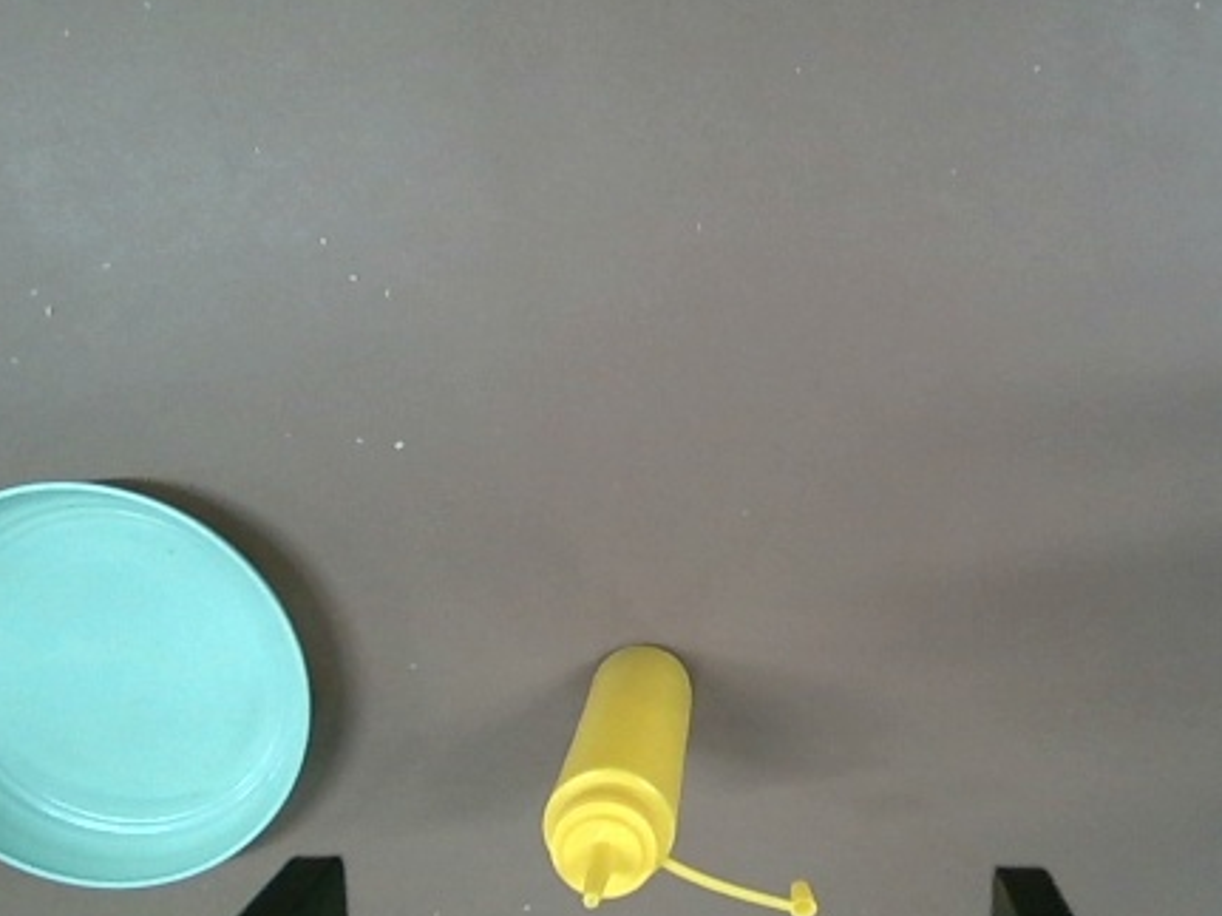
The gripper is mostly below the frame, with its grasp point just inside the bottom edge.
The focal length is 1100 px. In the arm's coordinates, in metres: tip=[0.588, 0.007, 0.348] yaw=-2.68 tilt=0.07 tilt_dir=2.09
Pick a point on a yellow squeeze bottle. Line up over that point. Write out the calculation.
Yellow squeeze bottle: pixel (611, 815)
Spot straight below the gripper: (718, 477)
Gap right in the image ≈ -0.037 m
Gap up in the image ≈ -0.094 m
Image right, in the arm's axes = (cos(yaw), sin(yaw)) = (cos(-2.68), sin(-2.68)) = (-0.895, -0.445)
Image up, in the arm's axes = (-sin(yaw), cos(yaw)) = (0.445, -0.895)
Move = gap right * image right + gap up * image up = -0.037 * (-0.895, -0.445) + (-0.094) * (0.445, -0.895) = (-0.009, 0.101) m
Goal = tip + move = (0.588, 0.007) + (-0.009, 0.101) = (0.579, 0.108) m
Length of the move = sqrt((-0.009)^2 + 0.101^2) = 0.101 m
Lined up already (within 0.02 m)? 0.101 >= 0.02, so no
